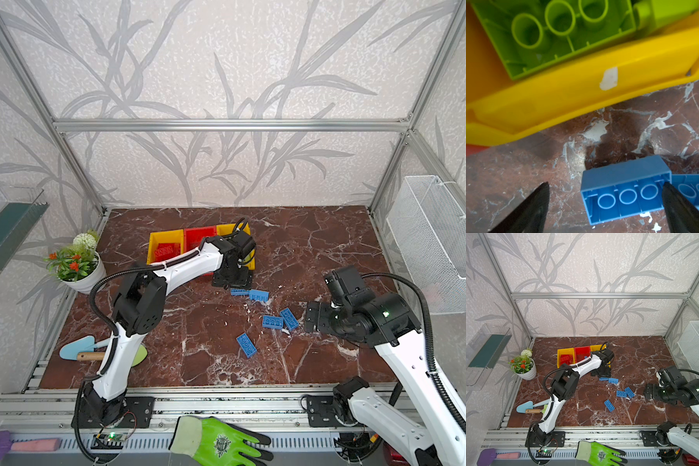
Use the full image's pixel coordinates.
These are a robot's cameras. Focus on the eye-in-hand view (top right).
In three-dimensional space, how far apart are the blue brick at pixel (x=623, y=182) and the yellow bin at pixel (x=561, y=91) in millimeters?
71 mm
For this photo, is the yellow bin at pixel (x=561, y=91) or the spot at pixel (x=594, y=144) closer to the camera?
The yellow bin at pixel (x=561, y=91)
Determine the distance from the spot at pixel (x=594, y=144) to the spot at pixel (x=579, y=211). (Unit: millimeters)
68 mm
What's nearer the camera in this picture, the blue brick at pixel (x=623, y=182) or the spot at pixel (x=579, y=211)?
The blue brick at pixel (x=623, y=182)
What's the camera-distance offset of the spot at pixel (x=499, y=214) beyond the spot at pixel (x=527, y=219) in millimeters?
59 mm
